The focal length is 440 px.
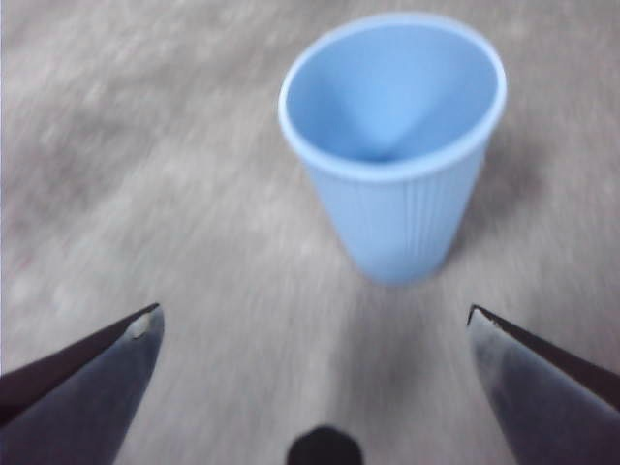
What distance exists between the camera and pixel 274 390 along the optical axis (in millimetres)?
214

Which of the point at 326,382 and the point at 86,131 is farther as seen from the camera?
the point at 86,131

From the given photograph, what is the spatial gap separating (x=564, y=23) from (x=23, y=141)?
429 millimetres

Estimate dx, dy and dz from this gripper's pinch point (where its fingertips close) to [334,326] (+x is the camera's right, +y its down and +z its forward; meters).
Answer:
(0.009, 0.024, 0.093)

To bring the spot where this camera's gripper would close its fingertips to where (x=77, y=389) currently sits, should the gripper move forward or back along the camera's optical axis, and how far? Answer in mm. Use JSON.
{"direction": "back", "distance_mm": 45}

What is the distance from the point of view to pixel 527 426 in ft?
0.340

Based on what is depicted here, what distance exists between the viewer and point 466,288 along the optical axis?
22.5 centimetres

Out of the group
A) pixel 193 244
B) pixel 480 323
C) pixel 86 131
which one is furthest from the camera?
pixel 86 131

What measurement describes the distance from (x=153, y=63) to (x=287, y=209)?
0.214m

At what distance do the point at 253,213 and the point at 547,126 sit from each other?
0.623 ft

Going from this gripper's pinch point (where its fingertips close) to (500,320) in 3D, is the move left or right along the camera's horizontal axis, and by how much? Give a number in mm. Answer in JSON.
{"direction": "right", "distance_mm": 50}

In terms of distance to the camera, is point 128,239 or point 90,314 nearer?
point 90,314

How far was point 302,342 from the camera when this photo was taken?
225 mm

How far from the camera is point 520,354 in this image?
0.105 meters

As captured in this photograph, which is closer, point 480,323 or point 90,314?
point 480,323

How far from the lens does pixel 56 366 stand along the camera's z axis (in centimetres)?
9.0

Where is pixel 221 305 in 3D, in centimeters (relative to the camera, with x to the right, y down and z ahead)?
(-5.4, 4.2, 24.5)

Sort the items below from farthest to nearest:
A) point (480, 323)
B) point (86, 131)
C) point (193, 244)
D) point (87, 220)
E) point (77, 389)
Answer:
point (86, 131), point (87, 220), point (193, 244), point (480, 323), point (77, 389)

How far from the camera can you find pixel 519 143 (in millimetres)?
267

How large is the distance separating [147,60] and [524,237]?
342 millimetres

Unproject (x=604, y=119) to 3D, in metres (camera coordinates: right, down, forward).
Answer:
(0.173, -0.067, 0.265)

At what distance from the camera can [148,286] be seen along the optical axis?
0.261 meters

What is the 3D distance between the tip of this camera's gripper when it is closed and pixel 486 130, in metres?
0.081

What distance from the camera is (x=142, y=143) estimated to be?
0.331 metres

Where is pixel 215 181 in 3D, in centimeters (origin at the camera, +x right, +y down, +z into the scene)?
(-6.9, -3.4, 29.7)

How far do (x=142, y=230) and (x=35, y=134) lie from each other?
0.537ft

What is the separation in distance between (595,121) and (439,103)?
5.38 inches
